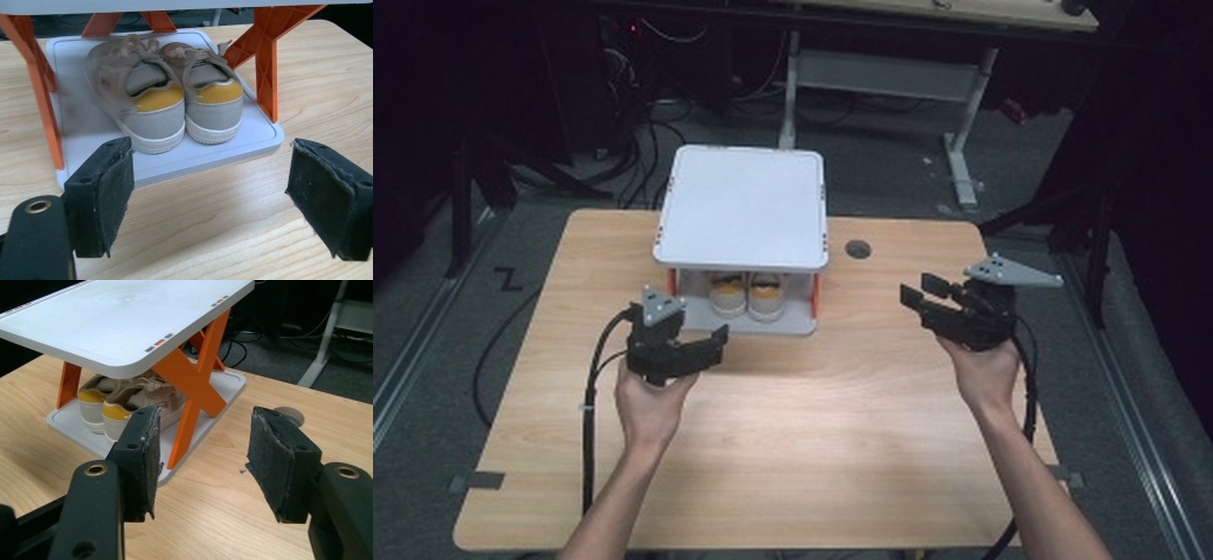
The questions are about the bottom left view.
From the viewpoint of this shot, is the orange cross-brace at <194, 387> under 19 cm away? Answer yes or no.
No

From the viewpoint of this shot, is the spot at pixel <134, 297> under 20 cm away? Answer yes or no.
No

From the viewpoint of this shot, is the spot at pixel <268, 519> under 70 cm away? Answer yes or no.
Yes

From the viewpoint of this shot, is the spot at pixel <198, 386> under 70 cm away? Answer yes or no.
Yes

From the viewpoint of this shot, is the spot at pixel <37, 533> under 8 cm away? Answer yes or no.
Yes

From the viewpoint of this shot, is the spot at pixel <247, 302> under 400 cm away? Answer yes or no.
Yes

